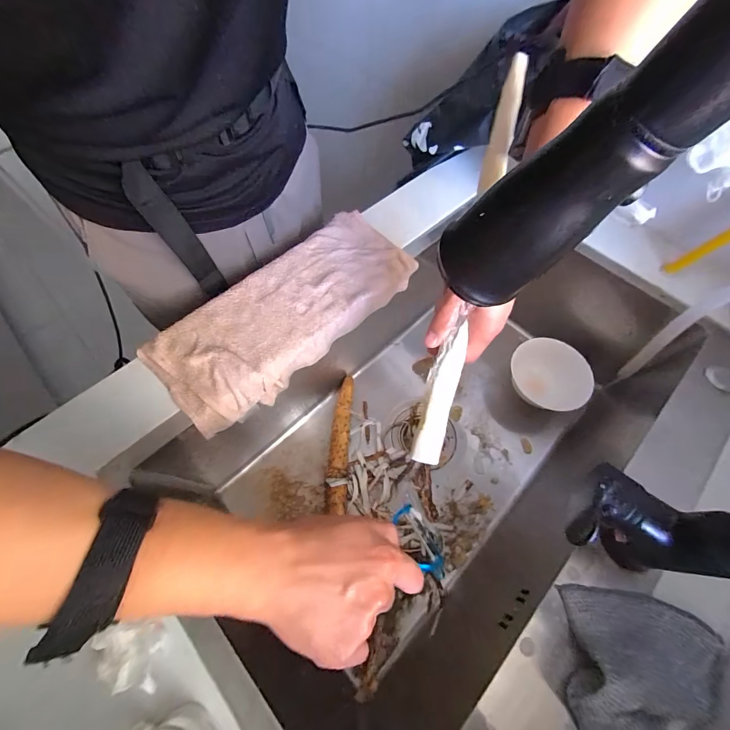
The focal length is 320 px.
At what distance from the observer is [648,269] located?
477 mm

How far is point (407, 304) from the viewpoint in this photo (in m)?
0.636

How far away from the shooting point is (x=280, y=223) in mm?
467

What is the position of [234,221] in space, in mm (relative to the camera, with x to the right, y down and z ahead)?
(-164, -181, 407)

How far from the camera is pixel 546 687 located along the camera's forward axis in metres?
0.257

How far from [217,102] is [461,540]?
0.567 m

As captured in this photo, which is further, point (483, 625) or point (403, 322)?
point (403, 322)

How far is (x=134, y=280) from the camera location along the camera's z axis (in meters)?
0.430

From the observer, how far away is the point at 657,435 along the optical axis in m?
0.397

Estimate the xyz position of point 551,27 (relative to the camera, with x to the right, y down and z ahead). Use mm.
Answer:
(201, -363, 348)

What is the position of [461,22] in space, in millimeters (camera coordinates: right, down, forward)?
(137, -486, 459)

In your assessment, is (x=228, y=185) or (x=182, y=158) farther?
(x=228, y=185)

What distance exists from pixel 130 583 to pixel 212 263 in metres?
0.366

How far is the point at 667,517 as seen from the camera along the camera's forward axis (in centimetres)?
24.0

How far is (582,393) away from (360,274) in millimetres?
403

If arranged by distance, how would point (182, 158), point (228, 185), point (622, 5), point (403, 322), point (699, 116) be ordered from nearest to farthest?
point (699, 116) → point (622, 5) → point (182, 158) → point (228, 185) → point (403, 322)

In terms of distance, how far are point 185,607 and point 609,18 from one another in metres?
0.417

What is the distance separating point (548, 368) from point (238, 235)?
534 mm

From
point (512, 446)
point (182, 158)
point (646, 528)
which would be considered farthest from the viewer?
point (512, 446)

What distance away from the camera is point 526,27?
1.223 ft

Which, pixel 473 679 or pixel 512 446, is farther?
pixel 512 446

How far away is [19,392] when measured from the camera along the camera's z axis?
1.022 m

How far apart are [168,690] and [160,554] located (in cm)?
16.1
